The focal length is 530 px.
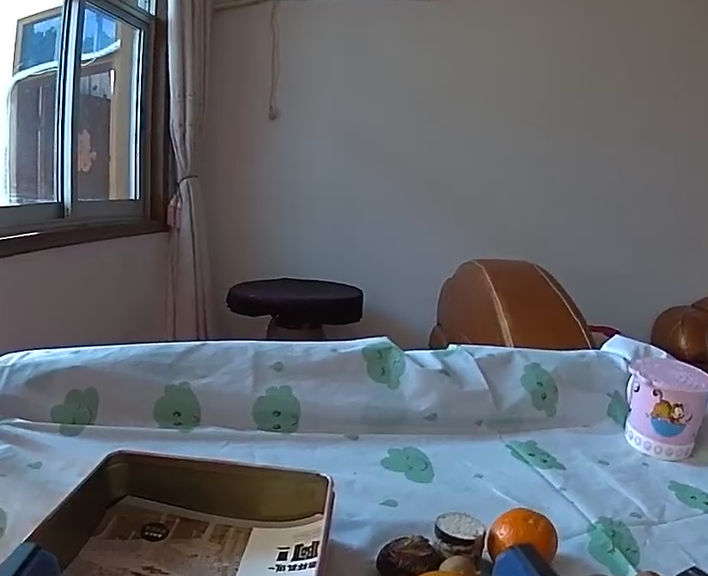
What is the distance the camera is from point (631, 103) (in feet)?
7.920

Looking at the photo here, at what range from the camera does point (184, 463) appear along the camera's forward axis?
1.012ft

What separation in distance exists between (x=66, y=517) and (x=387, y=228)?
2.438 m

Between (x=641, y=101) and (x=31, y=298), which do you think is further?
(x=641, y=101)

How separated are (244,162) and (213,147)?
188mm

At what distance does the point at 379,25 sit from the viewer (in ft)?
8.181

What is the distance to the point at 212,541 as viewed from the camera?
11.34 inches

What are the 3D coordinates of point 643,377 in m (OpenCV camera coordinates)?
(0.299, 0.075, 0.475)

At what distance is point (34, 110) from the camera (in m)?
1.545

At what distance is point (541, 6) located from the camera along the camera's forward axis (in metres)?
2.390

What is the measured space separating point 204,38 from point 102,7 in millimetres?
598

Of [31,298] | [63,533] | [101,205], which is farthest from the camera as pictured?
[101,205]

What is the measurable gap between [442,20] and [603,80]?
34.55 inches

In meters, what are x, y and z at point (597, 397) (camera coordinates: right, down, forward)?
(0.286, 0.112, 0.556)

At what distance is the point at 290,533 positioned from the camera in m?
0.301

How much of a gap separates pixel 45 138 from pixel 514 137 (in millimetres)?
2094

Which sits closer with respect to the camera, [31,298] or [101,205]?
[31,298]

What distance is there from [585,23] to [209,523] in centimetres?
295.9

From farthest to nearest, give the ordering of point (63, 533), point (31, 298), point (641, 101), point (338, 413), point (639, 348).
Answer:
point (641, 101)
point (31, 298)
point (639, 348)
point (338, 413)
point (63, 533)

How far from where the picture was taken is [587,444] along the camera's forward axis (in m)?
0.486

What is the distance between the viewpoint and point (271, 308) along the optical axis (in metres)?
2.141

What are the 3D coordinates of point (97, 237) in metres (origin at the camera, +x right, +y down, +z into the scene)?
(-0.937, -0.220, 1.792)

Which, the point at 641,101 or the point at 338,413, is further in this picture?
the point at 641,101
